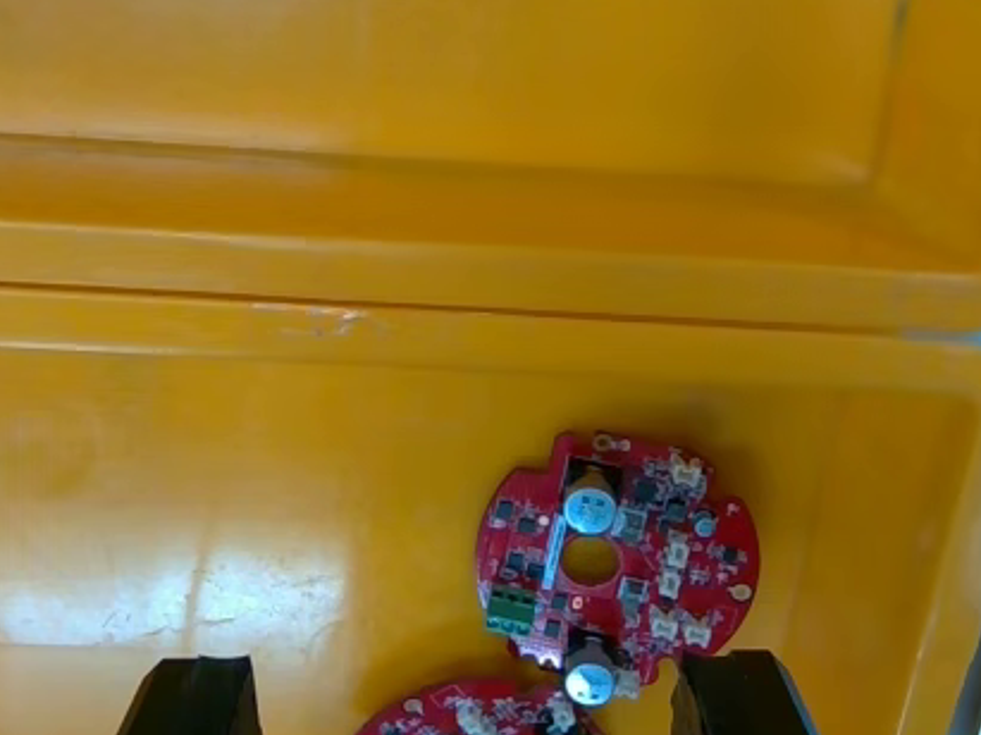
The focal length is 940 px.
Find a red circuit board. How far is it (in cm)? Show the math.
Pixel: (674, 538)
Endpoints: (489, 512), (749, 606)
Span in pixels = √((749 - 489)² + (606 - 512)²) = 276 px
Actual span ≈ 9.0 cm
Depth = focal length × actual span / span in pixels = 940 × 9.0 / 276 = 30.7 cm
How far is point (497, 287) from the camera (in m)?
0.22
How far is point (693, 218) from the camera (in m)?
0.25
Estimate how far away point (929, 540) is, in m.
0.25
